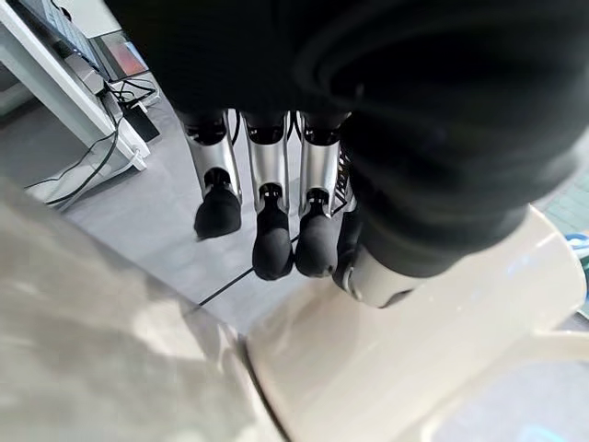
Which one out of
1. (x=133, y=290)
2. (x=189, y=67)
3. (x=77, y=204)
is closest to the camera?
(x=189, y=67)

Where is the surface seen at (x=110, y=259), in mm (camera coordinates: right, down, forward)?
(-93, 10, 142)

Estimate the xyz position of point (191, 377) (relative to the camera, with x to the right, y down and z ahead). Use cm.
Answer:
(-4.2, 5.3, 11.1)

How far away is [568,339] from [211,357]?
0.545ft

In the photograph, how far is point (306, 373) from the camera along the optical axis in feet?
0.436

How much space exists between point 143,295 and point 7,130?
111.1 cm

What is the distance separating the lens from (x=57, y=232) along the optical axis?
0.122m

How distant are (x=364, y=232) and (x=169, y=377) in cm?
8.3

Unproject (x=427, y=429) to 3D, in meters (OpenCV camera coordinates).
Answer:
(0.062, 0.093, 0.142)

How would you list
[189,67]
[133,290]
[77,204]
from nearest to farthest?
[189,67] < [133,290] < [77,204]

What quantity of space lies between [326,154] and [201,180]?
0.061 m

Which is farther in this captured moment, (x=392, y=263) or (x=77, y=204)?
(x=77, y=204)

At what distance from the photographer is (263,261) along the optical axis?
140 millimetres

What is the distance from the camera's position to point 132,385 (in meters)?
0.085

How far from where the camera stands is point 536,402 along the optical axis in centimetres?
33.9

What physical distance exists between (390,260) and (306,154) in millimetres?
74

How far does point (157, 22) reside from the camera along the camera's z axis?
61 mm

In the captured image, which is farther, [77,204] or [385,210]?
[77,204]

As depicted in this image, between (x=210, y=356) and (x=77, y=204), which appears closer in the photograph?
(x=210, y=356)

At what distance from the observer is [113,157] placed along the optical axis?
0.602 meters

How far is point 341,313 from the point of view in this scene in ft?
0.440

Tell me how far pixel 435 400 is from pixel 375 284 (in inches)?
3.17

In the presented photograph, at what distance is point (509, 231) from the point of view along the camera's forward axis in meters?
0.068
